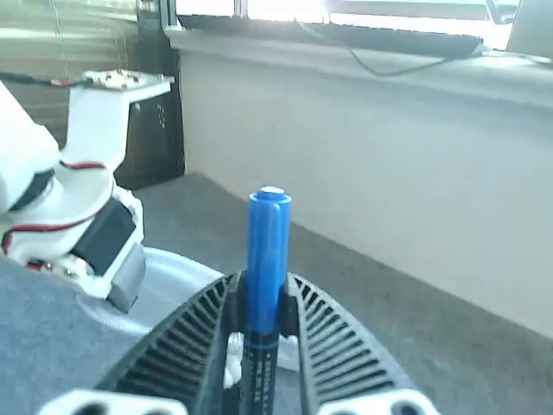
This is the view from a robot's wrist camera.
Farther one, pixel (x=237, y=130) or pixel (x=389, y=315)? pixel (x=237, y=130)
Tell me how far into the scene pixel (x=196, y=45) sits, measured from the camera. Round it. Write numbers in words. seventy centimetres
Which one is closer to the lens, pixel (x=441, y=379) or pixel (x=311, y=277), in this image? pixel (x=441, y=379)
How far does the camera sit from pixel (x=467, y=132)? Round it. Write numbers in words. forty-six centimetres
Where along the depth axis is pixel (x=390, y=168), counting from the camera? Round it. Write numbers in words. fifty-four centimetres
